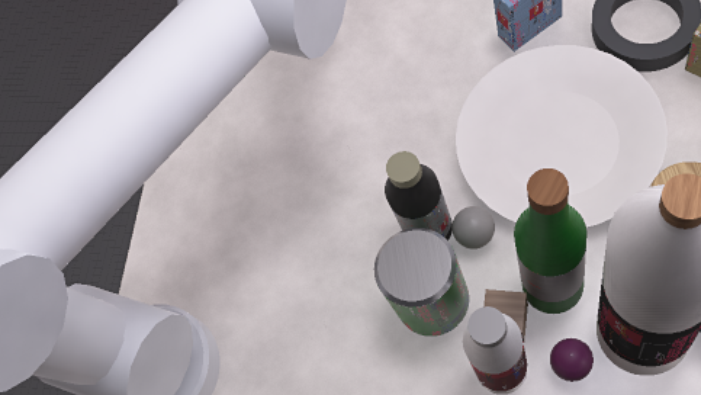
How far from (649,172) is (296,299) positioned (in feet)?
1.242

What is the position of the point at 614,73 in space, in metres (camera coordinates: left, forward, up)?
(-0.278, 0.845, 0.131)

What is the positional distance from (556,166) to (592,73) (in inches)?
4.38

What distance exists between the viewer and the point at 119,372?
706 millimetres

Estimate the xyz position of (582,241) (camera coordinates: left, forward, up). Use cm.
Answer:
(-18.9, 65.1, -3.6)

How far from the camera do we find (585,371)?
0.719 metres

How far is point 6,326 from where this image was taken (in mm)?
558

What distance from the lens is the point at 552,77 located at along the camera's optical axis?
0.870 meters

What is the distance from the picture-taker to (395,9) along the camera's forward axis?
0.968m

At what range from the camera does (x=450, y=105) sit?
2.945 ft

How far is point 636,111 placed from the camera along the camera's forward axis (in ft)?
2.711

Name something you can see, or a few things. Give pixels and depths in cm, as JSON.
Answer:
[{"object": "plate", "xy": [562, 129], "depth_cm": 84.8}, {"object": "bottle", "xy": [495, 350], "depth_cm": 64.1}]

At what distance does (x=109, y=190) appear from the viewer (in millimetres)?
599
